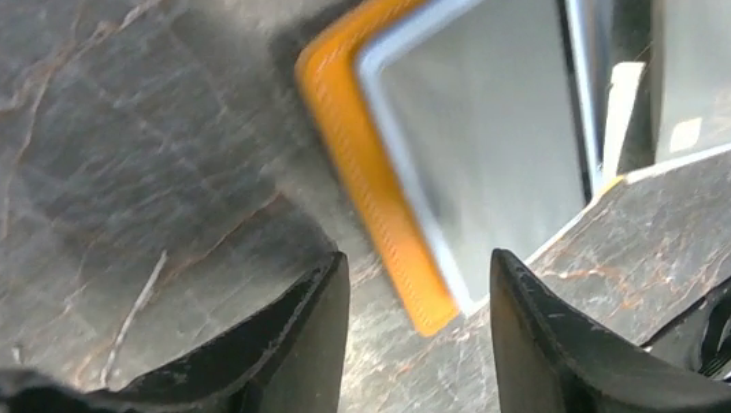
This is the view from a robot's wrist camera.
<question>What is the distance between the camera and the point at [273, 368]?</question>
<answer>roughly 79 mm</answer>
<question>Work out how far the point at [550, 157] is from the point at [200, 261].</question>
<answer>roughly 98 mm</answer>
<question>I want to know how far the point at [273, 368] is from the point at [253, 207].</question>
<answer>roughly 58 mm</answer>
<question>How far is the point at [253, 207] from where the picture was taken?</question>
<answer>roughly 133 mm</answer>
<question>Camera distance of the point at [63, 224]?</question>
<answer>roughly 115 mm</answer>
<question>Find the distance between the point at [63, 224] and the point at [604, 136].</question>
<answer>roughly 141 mm</answer>
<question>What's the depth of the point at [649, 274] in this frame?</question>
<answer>roughly 250 mm</answer>
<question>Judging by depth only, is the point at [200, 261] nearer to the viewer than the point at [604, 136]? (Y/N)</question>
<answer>Y</answer>
